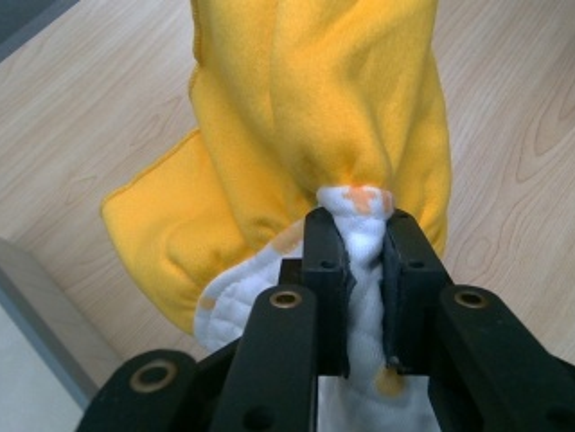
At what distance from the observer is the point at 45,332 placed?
0.649ft

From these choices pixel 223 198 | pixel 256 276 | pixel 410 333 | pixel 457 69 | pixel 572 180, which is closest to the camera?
pixel 410 333

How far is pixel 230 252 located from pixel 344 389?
7.4cm

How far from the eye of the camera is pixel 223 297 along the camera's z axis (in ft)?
0.44

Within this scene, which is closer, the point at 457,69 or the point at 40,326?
the point at 40,326

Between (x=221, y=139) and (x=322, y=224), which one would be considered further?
(x=221, y=139)

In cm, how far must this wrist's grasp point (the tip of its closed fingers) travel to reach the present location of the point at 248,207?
3.7

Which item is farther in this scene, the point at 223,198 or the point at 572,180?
the point at 572,180

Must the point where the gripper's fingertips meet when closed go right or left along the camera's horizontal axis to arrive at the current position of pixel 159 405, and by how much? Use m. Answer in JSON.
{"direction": "left", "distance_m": 0.035}

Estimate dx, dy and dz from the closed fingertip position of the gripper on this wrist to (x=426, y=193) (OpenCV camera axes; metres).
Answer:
(0.030, -0.015, 0.018)

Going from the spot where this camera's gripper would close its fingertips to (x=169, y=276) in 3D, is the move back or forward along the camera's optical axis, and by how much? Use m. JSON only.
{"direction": "forward", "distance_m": 0.044}

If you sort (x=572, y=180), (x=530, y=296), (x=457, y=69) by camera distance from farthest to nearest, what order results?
(x=457, y=69)
(x=572, y=180)
(x=530, y=296)

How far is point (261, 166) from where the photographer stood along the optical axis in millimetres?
126

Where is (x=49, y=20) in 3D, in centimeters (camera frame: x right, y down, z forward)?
(-78.2, -64.4, 134.0)

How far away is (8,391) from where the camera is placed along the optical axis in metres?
0.27

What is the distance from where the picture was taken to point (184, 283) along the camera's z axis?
6.09 inches

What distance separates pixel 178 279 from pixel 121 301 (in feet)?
0.51

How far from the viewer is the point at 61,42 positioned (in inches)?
15.95

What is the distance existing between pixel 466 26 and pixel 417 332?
1.142 feet

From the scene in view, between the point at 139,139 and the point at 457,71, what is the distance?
0.28 m

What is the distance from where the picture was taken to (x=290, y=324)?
2.57 inches

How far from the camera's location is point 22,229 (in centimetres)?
32.5

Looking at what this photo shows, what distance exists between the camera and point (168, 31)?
388mm

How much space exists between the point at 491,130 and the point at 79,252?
0.33m

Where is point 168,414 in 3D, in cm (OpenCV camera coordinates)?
(-1.5, 2.5, 5.1)

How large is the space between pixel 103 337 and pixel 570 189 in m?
0.34

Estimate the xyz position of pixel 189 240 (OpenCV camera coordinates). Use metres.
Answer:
(-0.037, 0.009, 0.153)
